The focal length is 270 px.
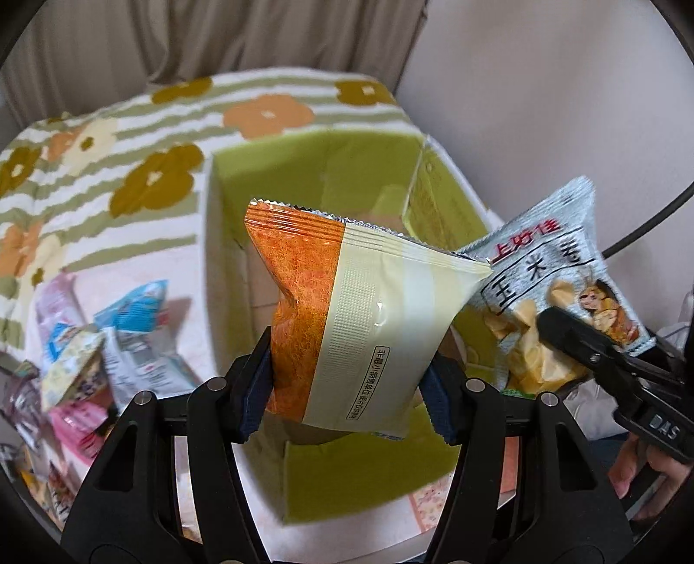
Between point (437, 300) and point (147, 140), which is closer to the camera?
point (437, 300)

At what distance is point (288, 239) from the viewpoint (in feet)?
0.328

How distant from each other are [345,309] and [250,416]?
0.163 ft

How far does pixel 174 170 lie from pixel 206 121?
0.790 feet

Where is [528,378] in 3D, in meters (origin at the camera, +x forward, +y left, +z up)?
(0.108, -0.097, -0.059)

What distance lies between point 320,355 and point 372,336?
20 mm

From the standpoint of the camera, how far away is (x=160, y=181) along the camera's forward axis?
0.561m

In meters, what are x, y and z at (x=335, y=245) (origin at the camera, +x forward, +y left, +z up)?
(0.100, 0.004, 0.008)

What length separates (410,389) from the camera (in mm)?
100

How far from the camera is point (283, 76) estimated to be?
2.820 feet

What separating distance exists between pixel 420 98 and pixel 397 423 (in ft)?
4.298

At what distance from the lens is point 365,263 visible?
0.099 meters

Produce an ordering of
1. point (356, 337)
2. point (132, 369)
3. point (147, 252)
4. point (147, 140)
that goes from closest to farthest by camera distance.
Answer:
point (356, 337) < point (132, 369) < point (147, 252) < point (147, 140)

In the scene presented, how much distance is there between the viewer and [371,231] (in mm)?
105

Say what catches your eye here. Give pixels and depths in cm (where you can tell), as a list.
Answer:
- flowered striped blanket (143,143): 61.4 cm
- orange-and-cream packet (347,313): 9.2 cm
- open green box (347,486)

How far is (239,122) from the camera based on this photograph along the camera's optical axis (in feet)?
2.334

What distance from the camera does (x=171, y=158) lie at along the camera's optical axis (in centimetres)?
60.0

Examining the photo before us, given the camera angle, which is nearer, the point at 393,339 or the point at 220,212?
the point at 393,339
